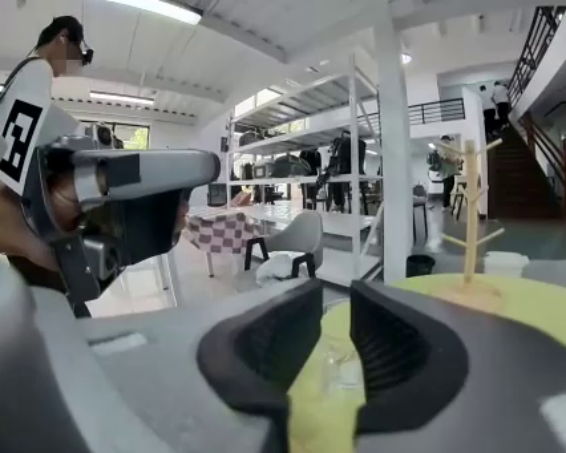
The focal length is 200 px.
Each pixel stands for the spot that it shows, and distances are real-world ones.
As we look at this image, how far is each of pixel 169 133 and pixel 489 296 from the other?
20.897 feet

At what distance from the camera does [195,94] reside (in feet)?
11.779

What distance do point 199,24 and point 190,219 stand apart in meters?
2.194

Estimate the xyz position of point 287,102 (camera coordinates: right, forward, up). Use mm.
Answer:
(-5, 1966, 1347)

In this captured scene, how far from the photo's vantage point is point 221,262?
2.806 metres

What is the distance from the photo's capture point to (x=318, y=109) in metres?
2.158

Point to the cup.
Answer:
[340,364]

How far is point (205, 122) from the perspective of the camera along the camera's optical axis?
4.903 metres

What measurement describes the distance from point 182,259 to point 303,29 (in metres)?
3.522

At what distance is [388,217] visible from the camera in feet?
5.639

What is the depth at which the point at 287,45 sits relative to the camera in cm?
218.7

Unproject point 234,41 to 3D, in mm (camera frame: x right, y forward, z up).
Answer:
(-784, 1954, 2273)

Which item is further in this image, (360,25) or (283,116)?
(283,116)

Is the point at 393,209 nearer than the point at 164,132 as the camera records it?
Yes

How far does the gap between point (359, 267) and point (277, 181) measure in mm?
1216

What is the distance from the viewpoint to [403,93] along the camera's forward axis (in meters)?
1.384

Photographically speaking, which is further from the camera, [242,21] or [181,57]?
[181,57]

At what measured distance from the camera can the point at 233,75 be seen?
3.062 m
